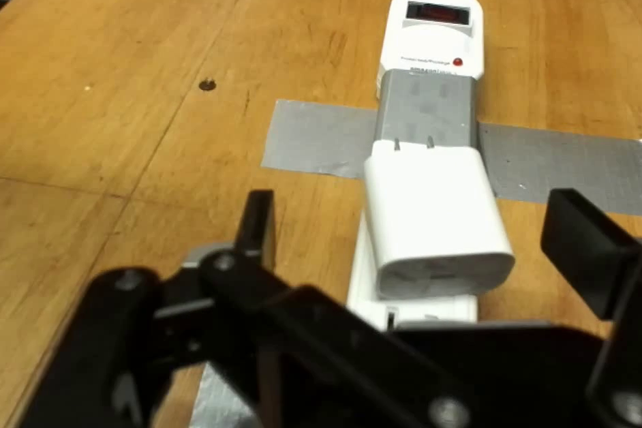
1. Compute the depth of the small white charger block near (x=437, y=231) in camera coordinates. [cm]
Approx. 16.2 centimetres
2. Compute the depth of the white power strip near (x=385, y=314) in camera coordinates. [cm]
Approx. 16.3 centimetres
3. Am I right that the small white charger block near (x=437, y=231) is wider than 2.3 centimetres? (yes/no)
Yes
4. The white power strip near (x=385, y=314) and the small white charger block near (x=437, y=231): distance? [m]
Approx. 0.032 metres
